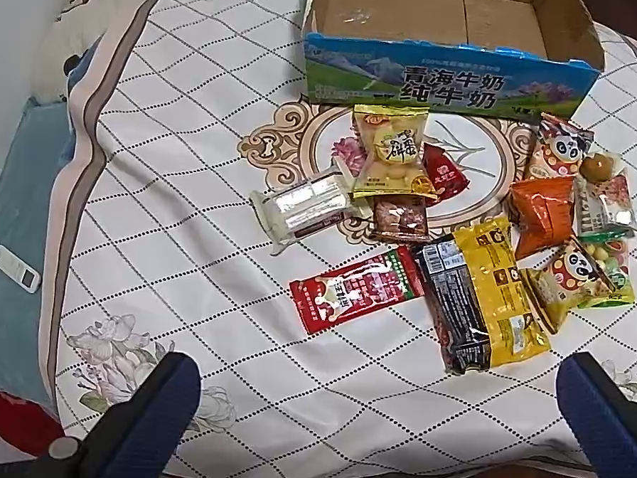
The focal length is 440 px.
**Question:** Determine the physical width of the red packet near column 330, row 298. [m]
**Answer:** 0.048

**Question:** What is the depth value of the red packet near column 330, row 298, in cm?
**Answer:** 41.0

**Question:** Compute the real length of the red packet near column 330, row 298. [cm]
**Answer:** 12.0

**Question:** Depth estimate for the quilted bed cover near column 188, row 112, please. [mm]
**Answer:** 441

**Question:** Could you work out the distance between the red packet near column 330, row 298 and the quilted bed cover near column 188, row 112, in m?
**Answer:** 0.254

